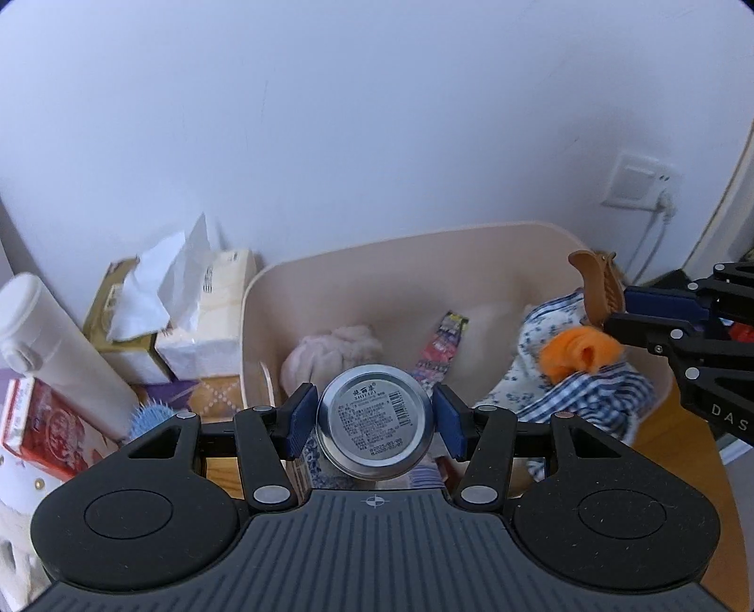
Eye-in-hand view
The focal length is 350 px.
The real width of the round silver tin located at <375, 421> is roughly 4.3 centimetres.
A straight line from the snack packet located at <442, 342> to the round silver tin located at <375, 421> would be 20.8 centimetres long.
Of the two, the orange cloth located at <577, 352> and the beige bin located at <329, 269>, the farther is the beige bin.
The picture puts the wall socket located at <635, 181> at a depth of 36.8 centimetres.
